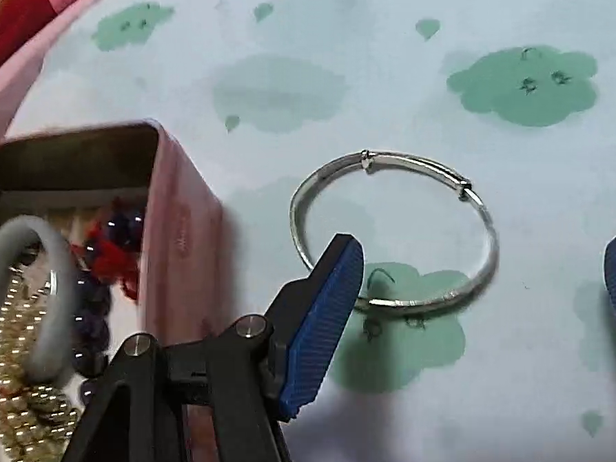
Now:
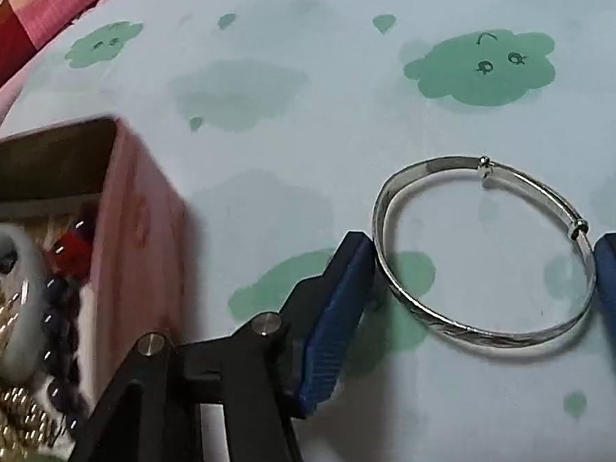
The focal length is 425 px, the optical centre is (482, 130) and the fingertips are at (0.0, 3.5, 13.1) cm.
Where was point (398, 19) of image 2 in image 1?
[442, 25]
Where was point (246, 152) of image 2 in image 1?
[284, 157]
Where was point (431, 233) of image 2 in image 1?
[469, 252]
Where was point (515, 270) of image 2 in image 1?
[546, 292]
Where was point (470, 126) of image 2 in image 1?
[513, 146]
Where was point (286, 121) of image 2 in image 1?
[326, 127]
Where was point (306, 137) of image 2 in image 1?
[348, 146]
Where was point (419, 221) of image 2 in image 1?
[458, 240]
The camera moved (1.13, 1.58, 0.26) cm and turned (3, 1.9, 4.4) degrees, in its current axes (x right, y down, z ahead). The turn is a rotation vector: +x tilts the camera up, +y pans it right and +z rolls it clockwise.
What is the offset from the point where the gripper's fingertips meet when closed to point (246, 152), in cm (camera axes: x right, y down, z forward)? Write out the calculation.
In image 1: (284, 157)
Lens distortion: significant, but it mostly cancels in the depth
Corrected for the turn = (284, 157) rotated by (-3, -1.9, -4.4) degrees = (269, 196)
Disparity in y = 196 − 152 = 44 px
Pixels from centre = 196 − 130 = 66 px
Depth = (focal length × move down − pixels from centre × move ahead) ÷ disparity = (425 × 1.58 − 66 × 0.26) ÷ 44 = (671.5 − 17.16) ÷ 44 = 654.34 ÷ 44 = 14.9 cm
Right of the camera ≈ -9.3 cm
Down from the camera ≈ 0.9 cm
Offset = (right, down, depth) − fingertips = (-9.3, 0.9, 14.9) − (0.0, 3.5, 13.1) = (-9.3, -2.6, 1.8) cm
Between the fingers? no
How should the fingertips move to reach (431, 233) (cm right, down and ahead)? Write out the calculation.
In image 1: (469, 252)
Lens distortion: small
Corrected for the turn = (469, 252) rotated by (-3, -1.9, -4.4) degrees = (465, 278)
Disparity in y = 278 − 233 = 45 px
Pixels from centre = 278 − 130 = 148 px
Depth = (focal length × move down − pixels from centre × move ahead) ÷ disparity = (425 × 1.58 − 148 × 0.26) ÷ 45 = (671.5 − 38.48) ÷ 45 = 633.02 ÷ 45 = 14.1 cm
Right of the camera = (x − centre x) × depth ÷ focal length = (431 − 482) × 14.1 ÷ 425 = -1.7 cm
Down from the camera = (y − centre y) × depth ÷ focal length = (233 − 130) × 14.1 ÷ 425 = 3.4 cm
Offset = (right, down, depth) − fingertips = (-1.7, 3.4, 14.1) − (0.0, 3.5, 13.1) = (-1.7, -0.1, 1.0) cm
Between the fingers? maybe
